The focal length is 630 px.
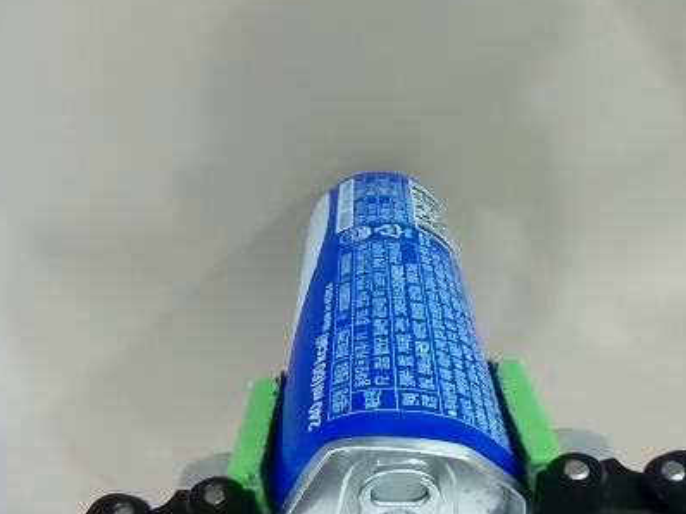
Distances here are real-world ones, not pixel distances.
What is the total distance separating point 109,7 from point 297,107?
79mm

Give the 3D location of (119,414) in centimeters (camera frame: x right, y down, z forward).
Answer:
(-10.6, 7.6, 27.9)

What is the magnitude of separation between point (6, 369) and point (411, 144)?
0.700ft

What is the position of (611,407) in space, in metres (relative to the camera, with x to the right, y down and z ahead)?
(0.134, 0.078, 0.291)

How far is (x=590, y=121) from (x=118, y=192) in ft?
0.615

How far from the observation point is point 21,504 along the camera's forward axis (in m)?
0.307

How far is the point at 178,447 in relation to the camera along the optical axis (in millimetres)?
288

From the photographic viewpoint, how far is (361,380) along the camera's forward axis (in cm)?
11.7

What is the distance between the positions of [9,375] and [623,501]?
270mm

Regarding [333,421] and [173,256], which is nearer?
[333,421]

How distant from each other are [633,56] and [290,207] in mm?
148

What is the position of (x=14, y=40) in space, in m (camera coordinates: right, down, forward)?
(-0.126, -0.080, 0.206)

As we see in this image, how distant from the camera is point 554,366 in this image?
278mm

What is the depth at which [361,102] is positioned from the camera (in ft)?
0.732

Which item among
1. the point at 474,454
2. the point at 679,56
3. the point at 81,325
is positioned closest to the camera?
the point at 474,454

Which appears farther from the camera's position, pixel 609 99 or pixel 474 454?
pixel 609 99

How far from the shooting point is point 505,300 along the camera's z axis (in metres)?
0.261

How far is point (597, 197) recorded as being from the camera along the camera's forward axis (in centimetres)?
24.3

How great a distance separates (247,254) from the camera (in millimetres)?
247

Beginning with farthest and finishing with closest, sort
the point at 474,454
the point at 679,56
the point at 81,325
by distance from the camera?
1. the point at 81,325
2. the point at 679,56
3. the point at 474,454

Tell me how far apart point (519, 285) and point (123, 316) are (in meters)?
0.169

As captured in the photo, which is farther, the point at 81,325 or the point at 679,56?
the point at 81,325

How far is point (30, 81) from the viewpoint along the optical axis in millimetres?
213
